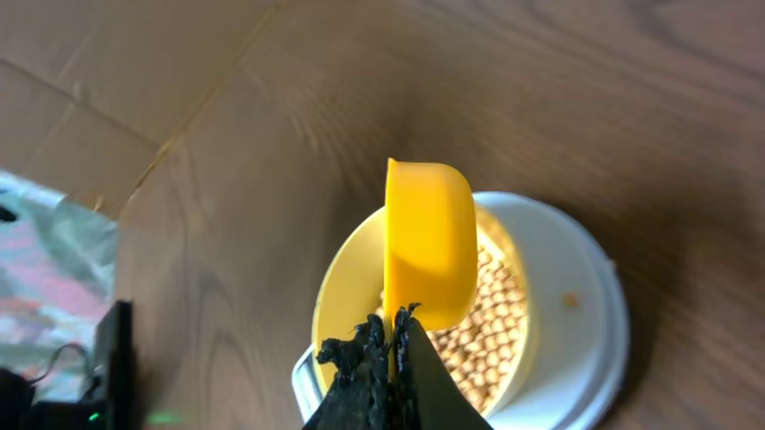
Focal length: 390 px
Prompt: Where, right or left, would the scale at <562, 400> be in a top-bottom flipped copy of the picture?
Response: right

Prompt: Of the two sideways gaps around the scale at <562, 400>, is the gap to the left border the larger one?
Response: yes

